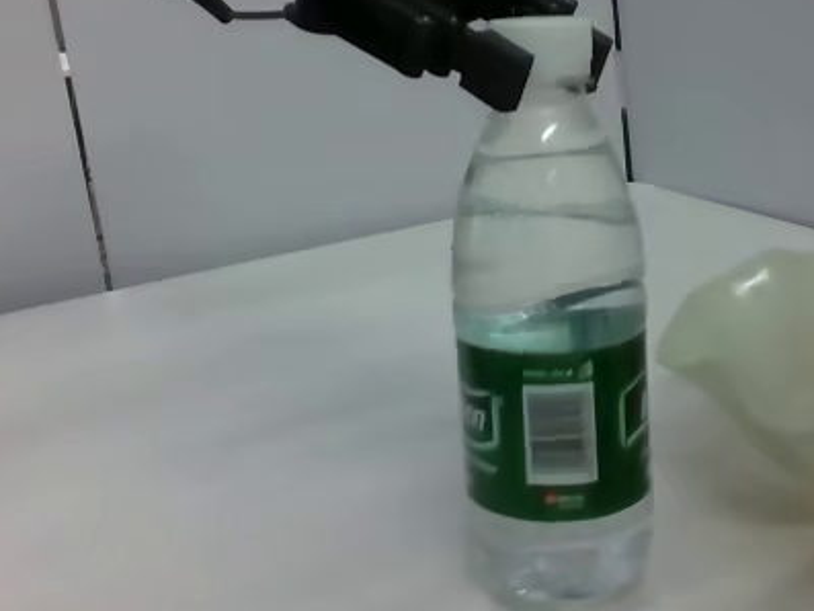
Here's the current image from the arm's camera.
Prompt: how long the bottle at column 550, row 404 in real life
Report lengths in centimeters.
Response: Probably 18.5cm.

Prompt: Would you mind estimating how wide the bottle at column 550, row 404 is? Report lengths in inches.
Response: Best guess: 2.3in.

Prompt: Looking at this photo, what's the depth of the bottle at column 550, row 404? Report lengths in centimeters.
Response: I'd estimate 37.3cm.

